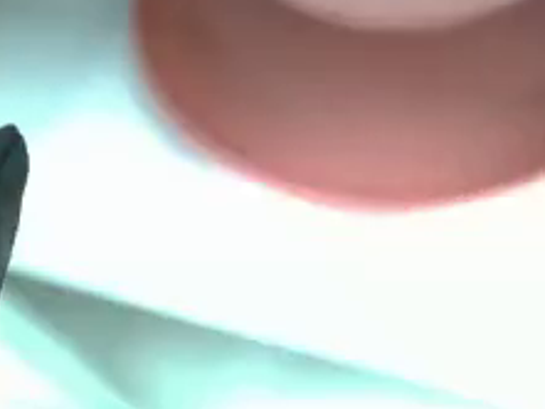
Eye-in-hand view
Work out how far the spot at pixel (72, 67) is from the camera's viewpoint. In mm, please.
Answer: 264 mm
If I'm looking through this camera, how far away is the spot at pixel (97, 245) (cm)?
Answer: 23.8 cm
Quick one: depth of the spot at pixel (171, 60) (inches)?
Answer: 9.5 in
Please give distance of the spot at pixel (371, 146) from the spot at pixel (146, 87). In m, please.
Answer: 0.079 m
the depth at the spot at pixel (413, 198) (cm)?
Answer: 21.0 cm
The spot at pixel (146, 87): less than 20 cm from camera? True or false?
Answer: false
